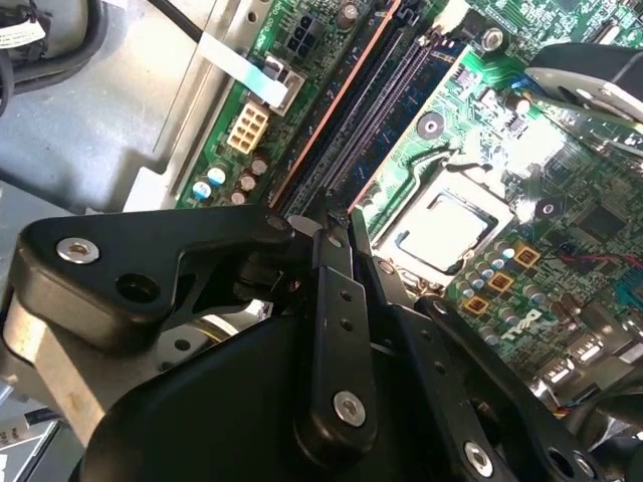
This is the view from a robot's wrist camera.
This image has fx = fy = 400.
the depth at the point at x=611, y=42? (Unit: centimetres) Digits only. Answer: 15.7
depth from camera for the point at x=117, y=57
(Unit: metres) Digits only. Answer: 0.173
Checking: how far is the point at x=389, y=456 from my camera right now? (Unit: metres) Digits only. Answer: 0.066
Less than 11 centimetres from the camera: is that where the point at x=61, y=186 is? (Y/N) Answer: N.
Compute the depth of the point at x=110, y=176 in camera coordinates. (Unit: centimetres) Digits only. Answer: 19.9
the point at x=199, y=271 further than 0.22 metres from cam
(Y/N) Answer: N.
